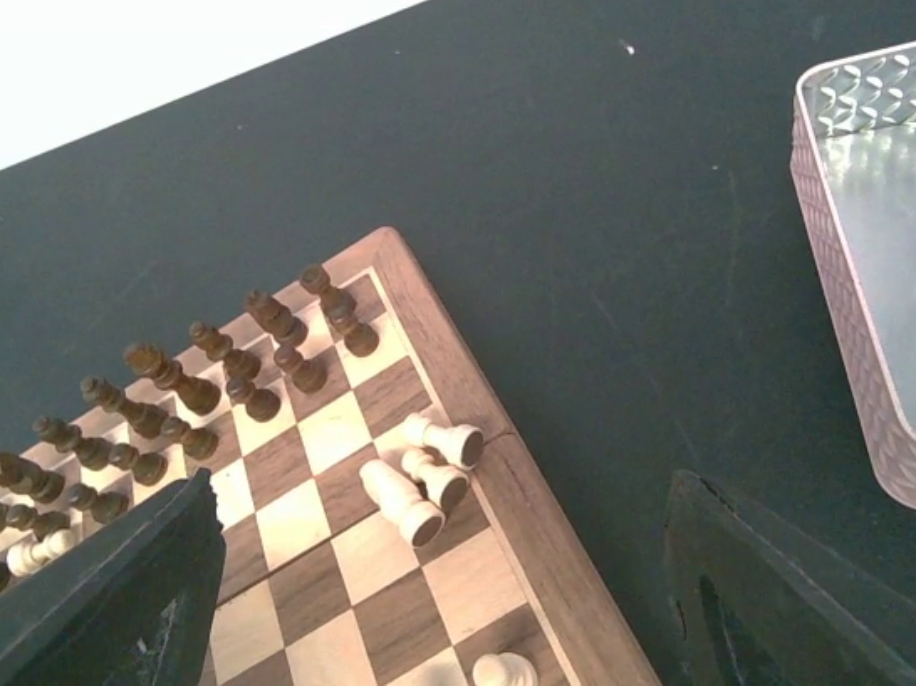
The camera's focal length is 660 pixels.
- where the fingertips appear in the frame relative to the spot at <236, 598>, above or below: Above.
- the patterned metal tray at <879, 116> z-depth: 28.9 cm.
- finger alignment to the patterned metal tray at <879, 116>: 19.6 cm to the right, then 1.3 cm up.
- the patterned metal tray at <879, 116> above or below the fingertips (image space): Above.
